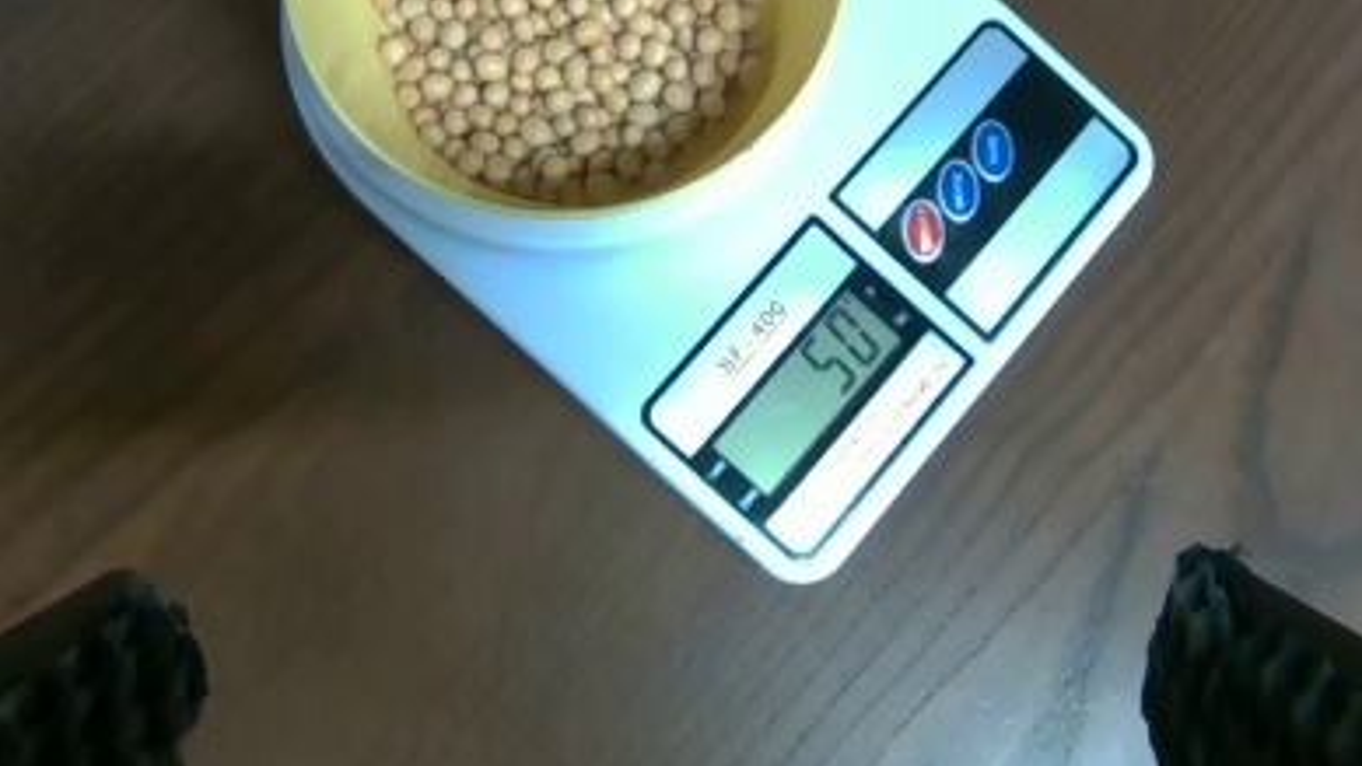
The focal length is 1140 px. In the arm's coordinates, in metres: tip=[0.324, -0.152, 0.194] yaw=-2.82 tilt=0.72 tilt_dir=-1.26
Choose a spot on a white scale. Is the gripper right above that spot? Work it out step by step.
White scale: at (782, 341)
Going straight down, the gripper lands at: (663, 575)
Error right in the picture: about 0.029 m
Error up in the picture: about 0.058 m
Picture right, in the arm's axes = (cos(yaw), sin(yaw)) = (cos(-2.82), sin(-2.82)) = (-0.949, -0.316)
Picture up, in the arm's axes = (-sin(yaw), cos(yaw)) = (0.316, -0.949)
Move = error right * picture right + error up * picture up = 0.029 * (-0.949, -0.316) + 0.058 * (0.316, -0.949) = (-0.009, -0.064) m
Goal = tip + move = (0.324, -0.152) + (-0.009, -0.064) = (0.315, -0.216) m
Distance to move = sqrt((-0.009)^2 + (-0.064)^2) = 0.065 m
Lined up (within 0.02 m)? 0.065 >= 0.02, so no
